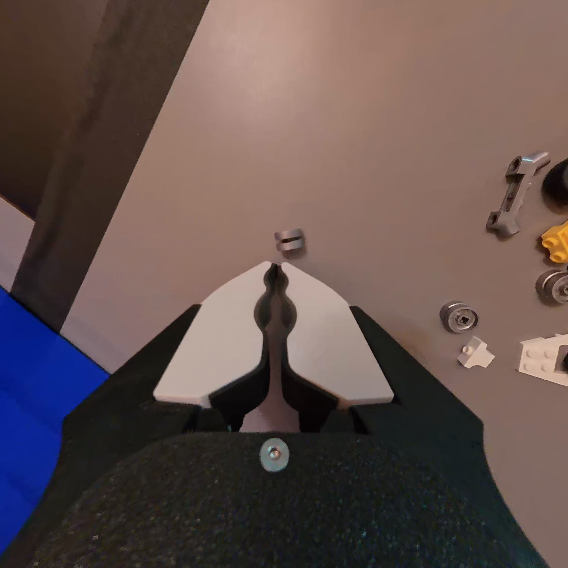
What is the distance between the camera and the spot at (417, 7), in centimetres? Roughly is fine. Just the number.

11

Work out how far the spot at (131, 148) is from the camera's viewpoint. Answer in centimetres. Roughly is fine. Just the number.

14

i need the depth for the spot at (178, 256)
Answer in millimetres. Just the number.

158

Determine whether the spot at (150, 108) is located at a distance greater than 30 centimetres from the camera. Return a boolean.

False

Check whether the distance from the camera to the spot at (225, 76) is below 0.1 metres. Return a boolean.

False

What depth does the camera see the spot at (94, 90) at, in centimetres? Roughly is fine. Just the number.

14

